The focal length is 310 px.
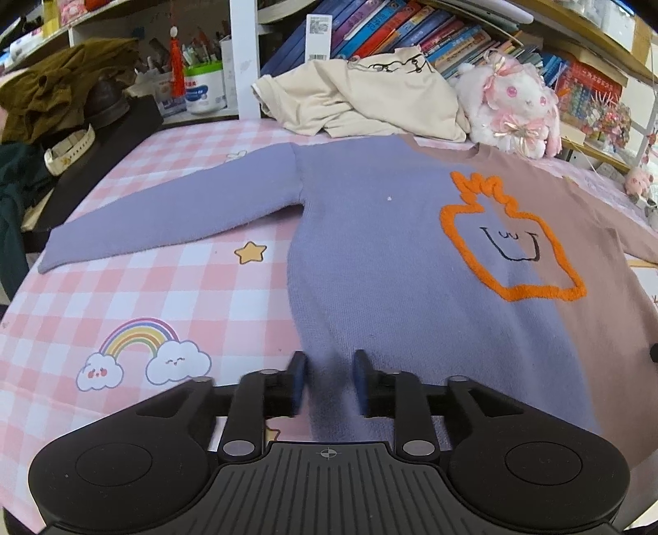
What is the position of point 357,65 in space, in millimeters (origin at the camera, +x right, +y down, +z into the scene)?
(46, -370, 424)

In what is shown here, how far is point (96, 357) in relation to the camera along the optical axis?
166mm

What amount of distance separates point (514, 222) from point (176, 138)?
50.2cm

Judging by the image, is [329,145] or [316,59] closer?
[329,145]

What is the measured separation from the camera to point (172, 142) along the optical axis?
16.26 inches

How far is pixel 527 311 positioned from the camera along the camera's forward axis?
7.70 inches

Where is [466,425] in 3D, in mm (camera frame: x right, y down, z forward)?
(37, 38, 70)

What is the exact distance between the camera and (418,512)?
0.042 metres

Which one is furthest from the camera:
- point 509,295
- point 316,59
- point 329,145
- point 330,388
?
point 316,59

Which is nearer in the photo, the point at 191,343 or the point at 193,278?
the point at 191,343

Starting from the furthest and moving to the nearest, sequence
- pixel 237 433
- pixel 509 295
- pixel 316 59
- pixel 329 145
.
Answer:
1. pixel 316 59
2. pixel 329 145
3. pixel 509 295
4. pixel 237 433

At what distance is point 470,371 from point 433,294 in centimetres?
6.4

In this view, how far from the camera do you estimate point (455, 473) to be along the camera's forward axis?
0.051 m

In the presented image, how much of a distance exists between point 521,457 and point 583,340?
202 millimetres

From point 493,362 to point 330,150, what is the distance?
29.0 cm

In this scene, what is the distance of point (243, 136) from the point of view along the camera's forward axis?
0.412 m

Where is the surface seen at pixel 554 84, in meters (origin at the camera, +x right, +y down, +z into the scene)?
(0.493, -0.436, 0.428)

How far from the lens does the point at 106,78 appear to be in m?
0.312

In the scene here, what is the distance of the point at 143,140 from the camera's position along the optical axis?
428 millimetres

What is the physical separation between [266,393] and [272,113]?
1.487ft

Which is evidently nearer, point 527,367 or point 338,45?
point 527,367

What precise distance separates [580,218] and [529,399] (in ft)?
0.995

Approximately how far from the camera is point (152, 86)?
0.488 metres
